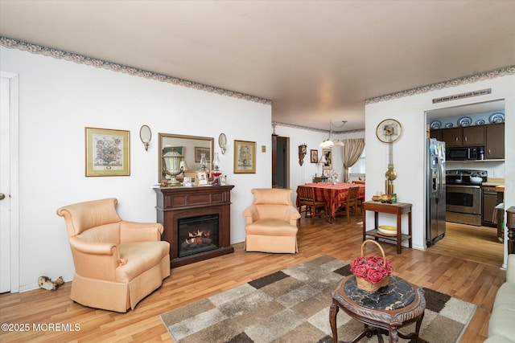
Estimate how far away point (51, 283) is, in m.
2.625
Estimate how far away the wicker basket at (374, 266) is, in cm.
163.2
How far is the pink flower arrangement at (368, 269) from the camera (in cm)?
161.9
